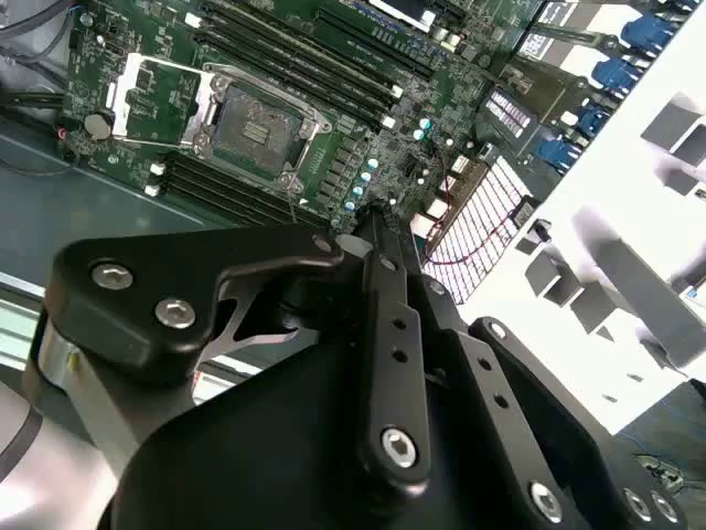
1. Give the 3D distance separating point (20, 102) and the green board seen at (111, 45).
10.5 centimeters
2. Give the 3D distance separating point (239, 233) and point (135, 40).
28.6 centimeters
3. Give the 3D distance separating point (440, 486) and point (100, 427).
5.7 centimeters
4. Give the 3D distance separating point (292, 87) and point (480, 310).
21.0 centimeters
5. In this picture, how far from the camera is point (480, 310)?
23.5 centimeters
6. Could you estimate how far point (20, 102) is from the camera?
34.4 centimeters
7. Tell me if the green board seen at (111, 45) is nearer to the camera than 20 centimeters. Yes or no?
no
